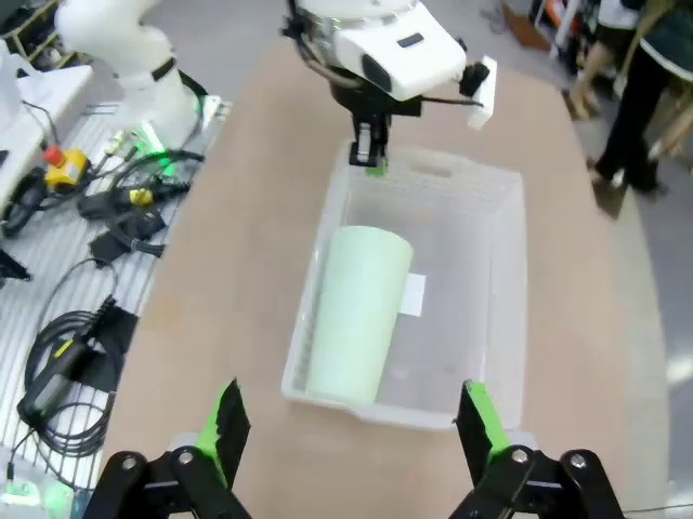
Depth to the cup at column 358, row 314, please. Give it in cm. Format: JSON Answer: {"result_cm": 33.3}
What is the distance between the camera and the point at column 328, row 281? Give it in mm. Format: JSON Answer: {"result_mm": 352}
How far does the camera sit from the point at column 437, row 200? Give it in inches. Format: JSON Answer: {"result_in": 18.9}
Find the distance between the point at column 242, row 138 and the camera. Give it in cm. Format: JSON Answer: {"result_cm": 54.2}
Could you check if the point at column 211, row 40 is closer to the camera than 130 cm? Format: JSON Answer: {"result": false}
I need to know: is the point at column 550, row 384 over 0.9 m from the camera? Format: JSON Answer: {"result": false}
